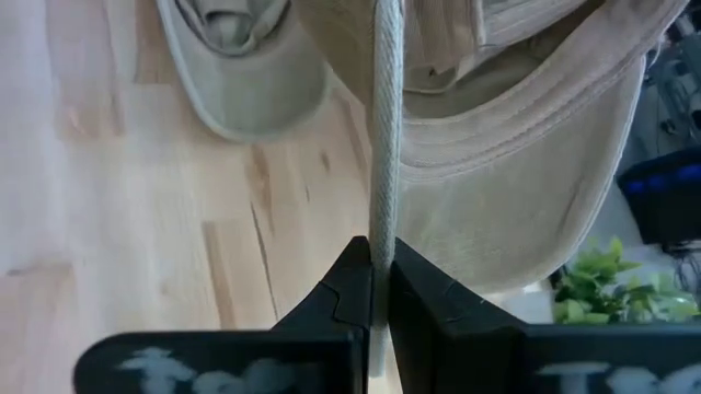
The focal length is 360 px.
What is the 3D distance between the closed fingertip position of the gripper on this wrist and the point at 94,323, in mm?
241

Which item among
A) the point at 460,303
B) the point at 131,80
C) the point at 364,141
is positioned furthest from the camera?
the point at 364,141

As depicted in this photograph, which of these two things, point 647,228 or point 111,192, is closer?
point 111,192

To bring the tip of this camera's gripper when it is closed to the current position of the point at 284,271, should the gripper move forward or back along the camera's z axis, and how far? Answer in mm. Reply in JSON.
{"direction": "forward", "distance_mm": 206}

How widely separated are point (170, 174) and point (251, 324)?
0.460 feet

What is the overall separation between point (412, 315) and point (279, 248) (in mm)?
257

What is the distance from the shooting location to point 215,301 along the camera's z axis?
0.283 m

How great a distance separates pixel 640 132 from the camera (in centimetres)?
248.5

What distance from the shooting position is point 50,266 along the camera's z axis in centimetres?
24.3

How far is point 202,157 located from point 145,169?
45 millimetres

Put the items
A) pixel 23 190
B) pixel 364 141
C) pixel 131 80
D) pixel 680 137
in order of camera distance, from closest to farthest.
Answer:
pixel 23 190 < pixel 131 80 < pixel 364 141 < pixel 680 137

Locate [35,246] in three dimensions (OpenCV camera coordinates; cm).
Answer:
(-21.4, 3.5, 24.2)

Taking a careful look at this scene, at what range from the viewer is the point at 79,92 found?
0.918 feet

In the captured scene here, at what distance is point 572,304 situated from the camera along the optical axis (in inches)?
12.73

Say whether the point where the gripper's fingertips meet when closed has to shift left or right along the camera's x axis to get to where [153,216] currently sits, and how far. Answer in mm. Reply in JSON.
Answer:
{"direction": "left", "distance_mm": 164}

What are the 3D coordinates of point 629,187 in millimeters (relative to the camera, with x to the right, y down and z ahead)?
(1772, -52, 2227)

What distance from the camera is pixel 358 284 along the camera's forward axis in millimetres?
74

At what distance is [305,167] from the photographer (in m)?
0.353

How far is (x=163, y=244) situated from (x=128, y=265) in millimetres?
27

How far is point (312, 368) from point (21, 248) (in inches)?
11.73

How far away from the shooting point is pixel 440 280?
0.248ft

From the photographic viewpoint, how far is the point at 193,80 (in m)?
0.278

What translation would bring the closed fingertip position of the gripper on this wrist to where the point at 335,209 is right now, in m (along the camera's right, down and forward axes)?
(-0.023, -0.005, 0.247)

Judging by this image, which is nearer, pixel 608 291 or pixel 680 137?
pixel 608 291

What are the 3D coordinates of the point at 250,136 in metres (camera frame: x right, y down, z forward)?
(-0.091, -0.055, 0.331)

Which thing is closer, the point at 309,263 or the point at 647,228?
the point at 309,263

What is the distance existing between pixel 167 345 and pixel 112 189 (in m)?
0.289
